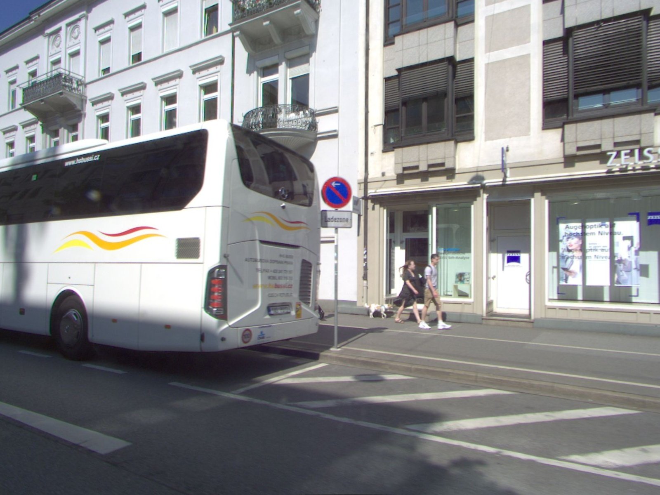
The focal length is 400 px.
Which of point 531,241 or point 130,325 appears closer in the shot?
point 130,325

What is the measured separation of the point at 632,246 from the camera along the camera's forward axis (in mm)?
9615

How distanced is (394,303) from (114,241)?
22.9 feet

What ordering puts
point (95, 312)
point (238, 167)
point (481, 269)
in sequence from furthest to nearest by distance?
point (481, 269), point (95, 312), point (238, 167)

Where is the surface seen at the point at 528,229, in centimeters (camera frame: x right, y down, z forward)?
(569, -50, 1144)

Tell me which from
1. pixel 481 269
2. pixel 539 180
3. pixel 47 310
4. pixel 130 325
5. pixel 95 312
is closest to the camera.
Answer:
pixel 130 325

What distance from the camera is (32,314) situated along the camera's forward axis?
7264 millimetres

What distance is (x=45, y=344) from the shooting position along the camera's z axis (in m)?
7.99

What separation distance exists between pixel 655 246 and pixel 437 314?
572 centimetres

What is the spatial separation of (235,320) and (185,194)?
174cm

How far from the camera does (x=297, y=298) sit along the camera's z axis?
21.3 feet

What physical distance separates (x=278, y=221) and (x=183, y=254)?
1437 millimetres

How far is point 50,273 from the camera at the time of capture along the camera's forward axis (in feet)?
23.1

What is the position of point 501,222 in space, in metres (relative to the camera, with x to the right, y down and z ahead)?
(5.08, -0.70, 11.82)

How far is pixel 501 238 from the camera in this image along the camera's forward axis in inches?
465

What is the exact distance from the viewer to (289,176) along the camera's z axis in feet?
22.1

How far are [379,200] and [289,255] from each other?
6.62m

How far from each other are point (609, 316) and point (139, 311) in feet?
32.6

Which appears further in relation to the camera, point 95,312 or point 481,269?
point 481,269

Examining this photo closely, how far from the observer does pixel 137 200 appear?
614 centimetres

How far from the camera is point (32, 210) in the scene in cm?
756

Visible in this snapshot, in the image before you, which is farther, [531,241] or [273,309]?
[531,241]

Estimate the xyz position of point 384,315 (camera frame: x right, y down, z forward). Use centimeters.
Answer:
(163, 196, 1199)
